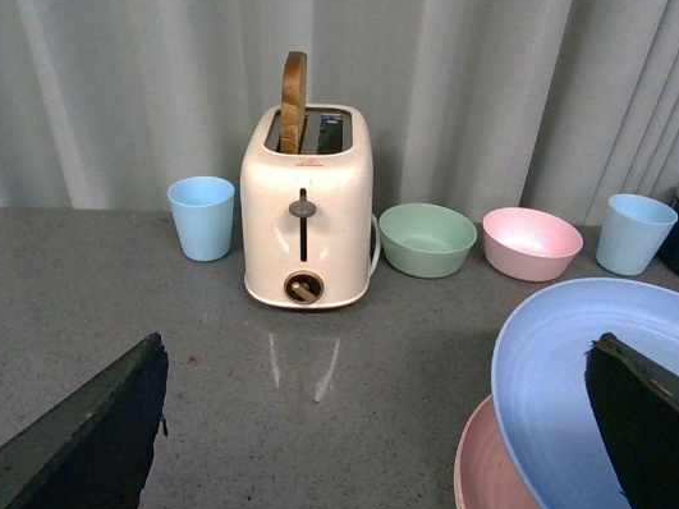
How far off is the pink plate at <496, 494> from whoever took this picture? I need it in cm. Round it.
Approximately 37 cm.
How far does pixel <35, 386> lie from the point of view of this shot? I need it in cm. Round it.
Approximately 44 cm.
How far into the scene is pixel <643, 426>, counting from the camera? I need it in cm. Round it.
Approximately 8 cm.
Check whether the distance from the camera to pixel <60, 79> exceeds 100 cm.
No.
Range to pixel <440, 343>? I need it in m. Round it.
Approximately 0.52 m.
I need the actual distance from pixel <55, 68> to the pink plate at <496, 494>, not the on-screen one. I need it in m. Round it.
Approximately 0.64 m.
